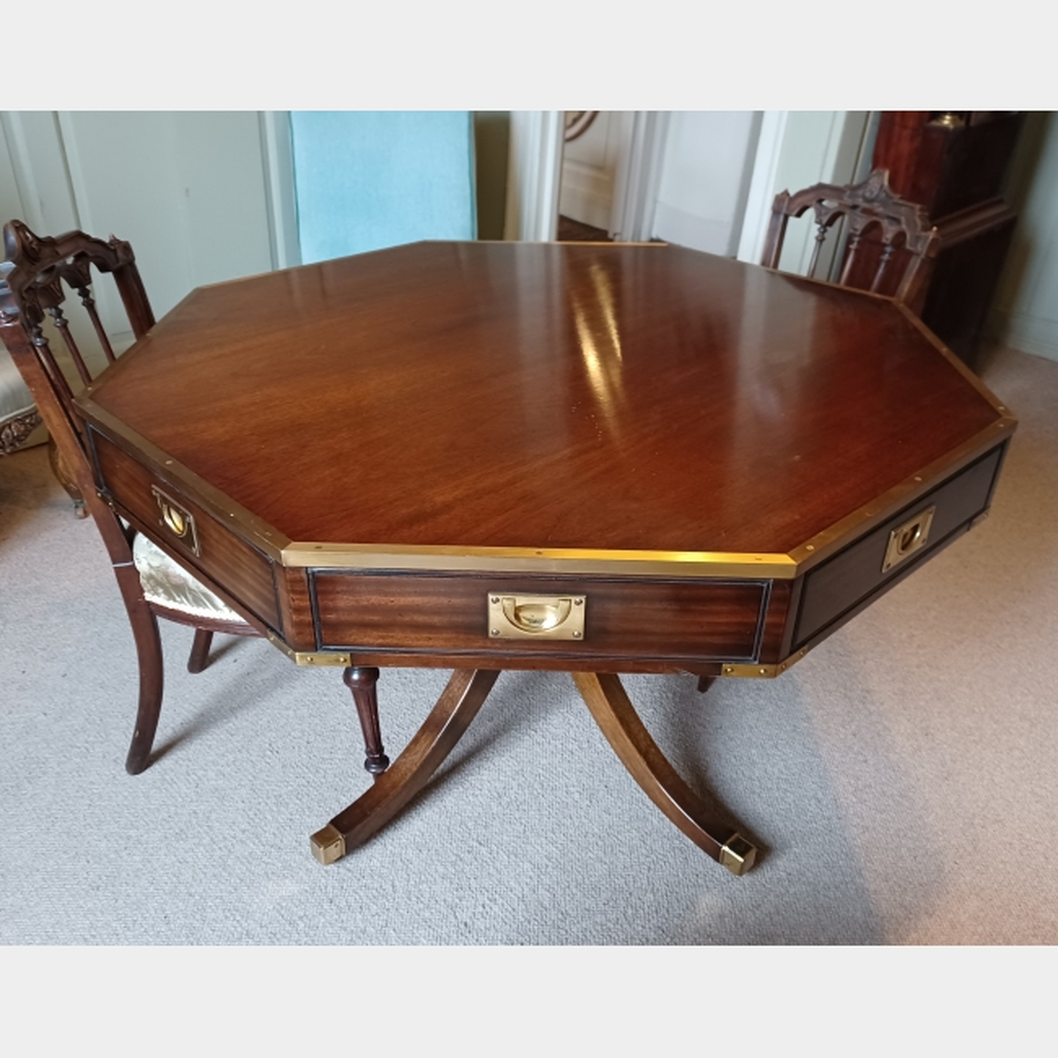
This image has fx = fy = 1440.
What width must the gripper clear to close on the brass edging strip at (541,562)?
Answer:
0.02 m or so.
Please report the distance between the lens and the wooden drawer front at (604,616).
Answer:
Estimated at 1.75 m.
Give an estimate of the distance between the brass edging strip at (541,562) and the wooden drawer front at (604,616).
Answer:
Just about 0.12 m.
